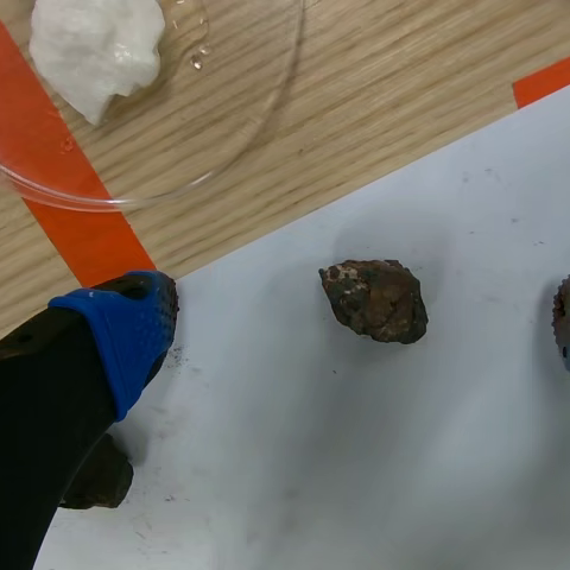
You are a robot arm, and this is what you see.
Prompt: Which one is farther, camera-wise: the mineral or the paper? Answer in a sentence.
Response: I think the paper.

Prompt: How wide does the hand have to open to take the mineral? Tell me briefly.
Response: 21 millimeters, roughly.

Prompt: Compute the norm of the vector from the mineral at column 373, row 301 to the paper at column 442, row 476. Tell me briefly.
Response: ~70 millimeters

